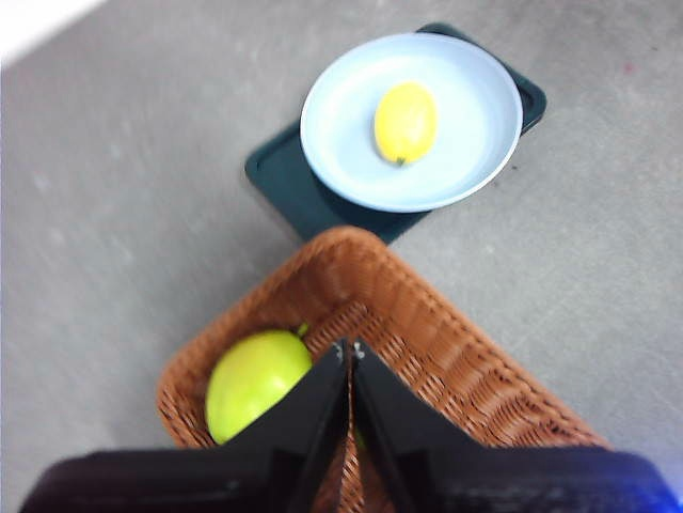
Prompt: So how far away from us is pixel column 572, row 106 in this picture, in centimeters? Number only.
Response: 47.0

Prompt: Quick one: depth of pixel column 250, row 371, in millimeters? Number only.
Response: 317

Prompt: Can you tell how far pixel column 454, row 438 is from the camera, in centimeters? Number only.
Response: 8.1

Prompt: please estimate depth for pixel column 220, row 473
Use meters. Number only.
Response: 0.053

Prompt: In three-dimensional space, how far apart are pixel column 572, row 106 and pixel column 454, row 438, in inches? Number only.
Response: 18.5

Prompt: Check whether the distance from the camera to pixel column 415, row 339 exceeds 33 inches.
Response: no

